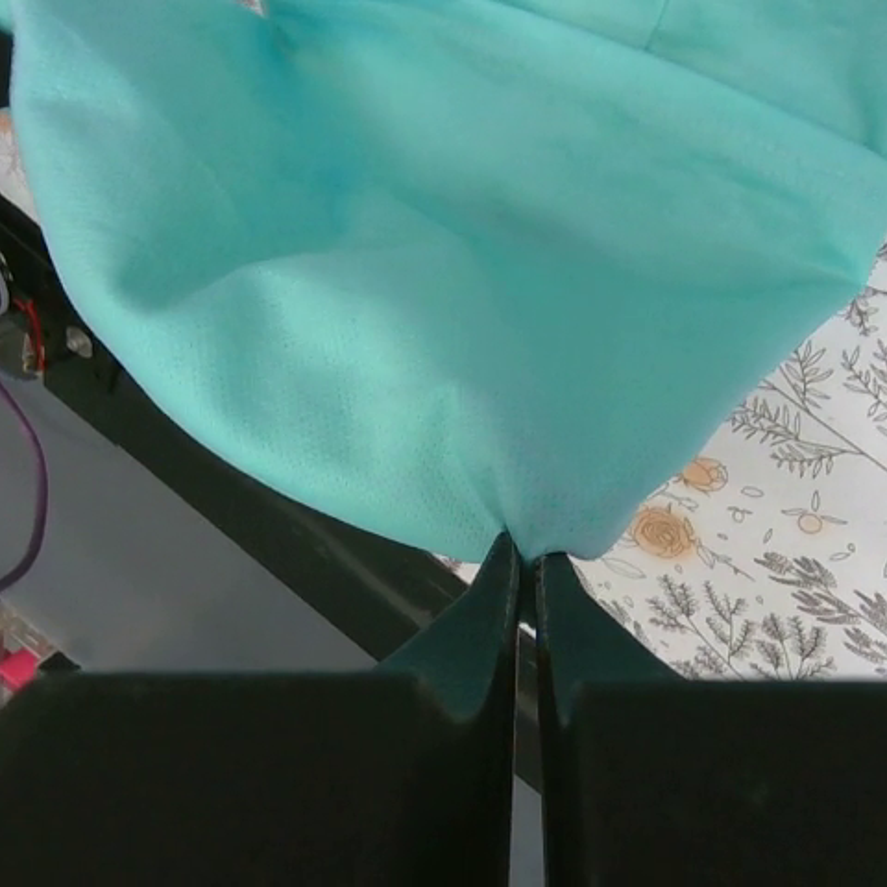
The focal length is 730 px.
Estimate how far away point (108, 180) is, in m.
0.152
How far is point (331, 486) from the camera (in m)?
0.146
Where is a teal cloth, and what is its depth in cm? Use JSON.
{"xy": [414, 342], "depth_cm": 15.1}
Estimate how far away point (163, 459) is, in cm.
46.3
